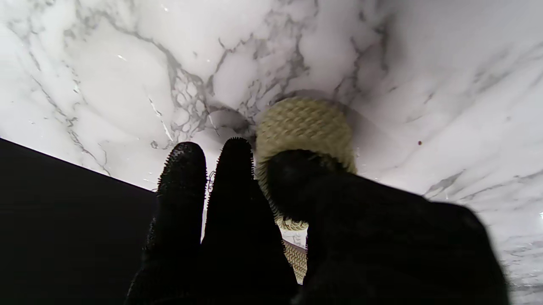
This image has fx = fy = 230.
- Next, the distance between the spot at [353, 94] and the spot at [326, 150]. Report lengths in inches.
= 1.6
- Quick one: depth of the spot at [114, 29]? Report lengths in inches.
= 3.9
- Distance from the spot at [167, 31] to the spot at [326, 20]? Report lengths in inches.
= 2.7
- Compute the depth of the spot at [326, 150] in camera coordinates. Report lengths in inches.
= 3.8
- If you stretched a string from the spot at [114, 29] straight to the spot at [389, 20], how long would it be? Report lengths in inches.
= 4.5
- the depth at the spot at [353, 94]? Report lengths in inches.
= 4.6
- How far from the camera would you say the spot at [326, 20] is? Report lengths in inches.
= 3.6
